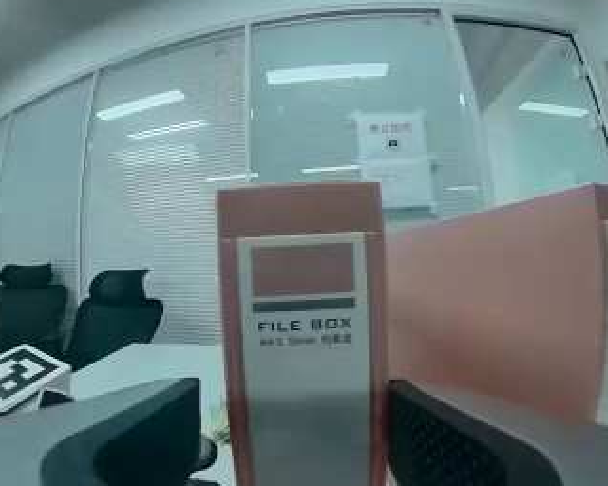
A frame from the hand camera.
1. Checking: how far is the spot at <82, 280> from the spot at <90, 280>? Measure in m.
My estimate is 0.07 metres.
2. What depth does the camera see the spot at <82, 280> at? Measure in m.
Looks like 1.44 metres.
3. What's the length of the vector from the spot at <238, 447> to the spot at <44, 116>? Measure in m.
I'd say 2.66 metres.
4. In this picture, how far from the camera is the spot at <238, 447>? Measure in m.
0.08 metres or so.
5. Looking at this photo, is the spot at <470, 42> or the spot at <44, 116> farther from where the picture was taken?
The spot at <44, 116>, I'd say.
6. What's the camera's distance to the spot at <192, 390>? Measure in m.
I'd estimate 0.08 metres.
